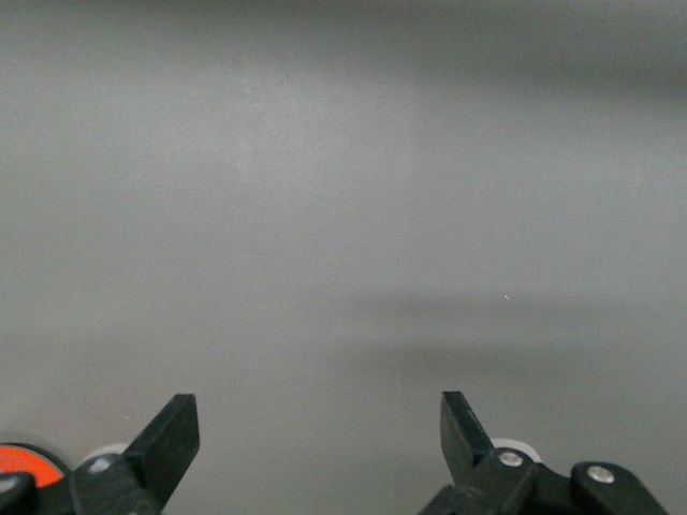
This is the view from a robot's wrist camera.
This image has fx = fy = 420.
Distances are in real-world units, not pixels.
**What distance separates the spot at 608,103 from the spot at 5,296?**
82.7 centimetres

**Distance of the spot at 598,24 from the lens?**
50.2 centimetres

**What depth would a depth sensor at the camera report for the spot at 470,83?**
51.3 centimetres

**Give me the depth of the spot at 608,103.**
51.6 centimetres

